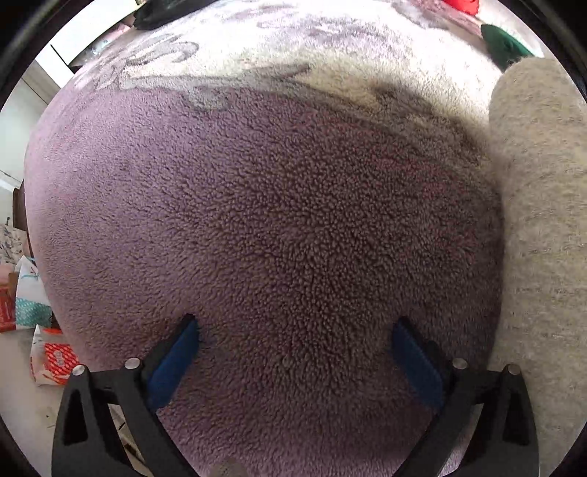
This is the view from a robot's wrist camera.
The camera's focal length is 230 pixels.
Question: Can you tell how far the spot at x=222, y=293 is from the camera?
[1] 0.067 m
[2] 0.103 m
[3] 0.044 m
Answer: [2] 0.103 m

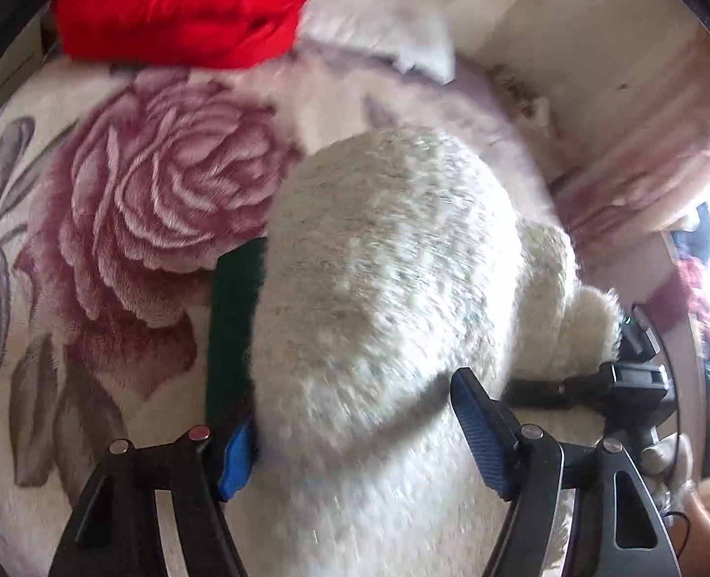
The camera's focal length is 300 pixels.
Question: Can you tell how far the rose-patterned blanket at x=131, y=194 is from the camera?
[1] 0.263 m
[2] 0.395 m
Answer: [1] 0.263 m

